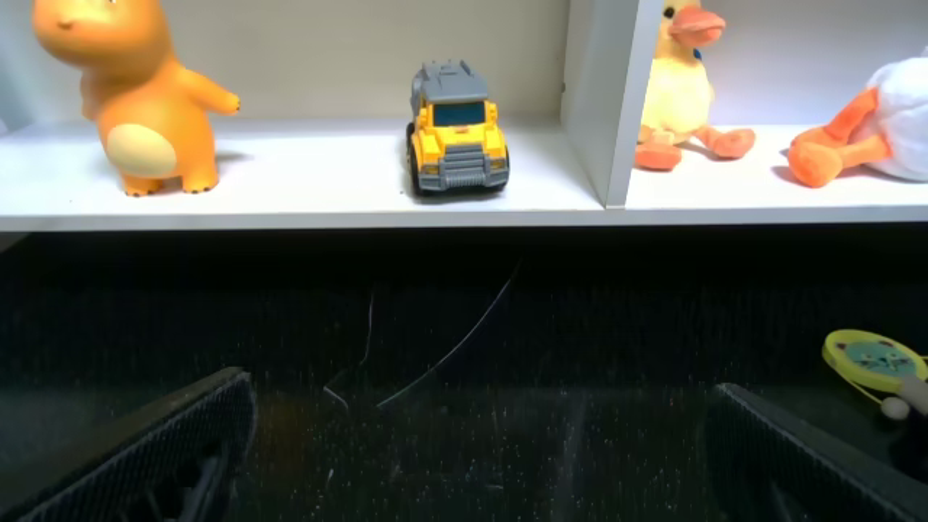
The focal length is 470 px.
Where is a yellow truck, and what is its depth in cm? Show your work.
Location: (457, 129)
Edges: (452, 62), (460, 188)
Span in pixels = sqrt((460 - 452)^2 + (188 - 62)^2) = 126 px
Actual span ≈ 8.4 cm
Depth = focal length * actual span / span in pixels = 470 * 8.4 / 126 = 31.3 cm
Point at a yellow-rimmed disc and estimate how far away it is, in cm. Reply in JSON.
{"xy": [870, 360], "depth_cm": 27.9}
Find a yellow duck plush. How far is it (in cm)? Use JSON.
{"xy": [682, 80], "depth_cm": 32.9}
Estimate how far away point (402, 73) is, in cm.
43.1
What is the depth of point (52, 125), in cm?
46.5
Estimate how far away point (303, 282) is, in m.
0.40
